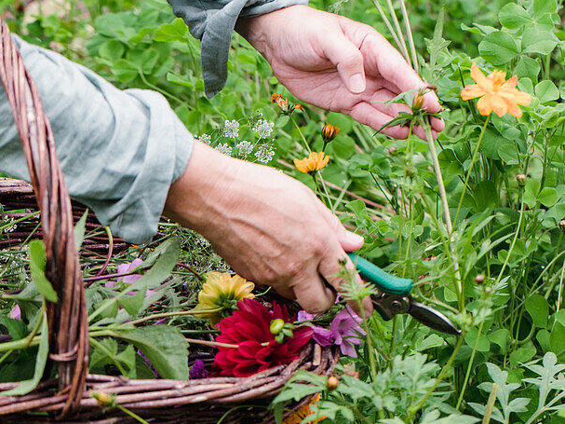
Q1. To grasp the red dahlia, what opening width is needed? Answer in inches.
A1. 2.9 inches

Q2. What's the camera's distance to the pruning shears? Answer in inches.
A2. 37.4 inches

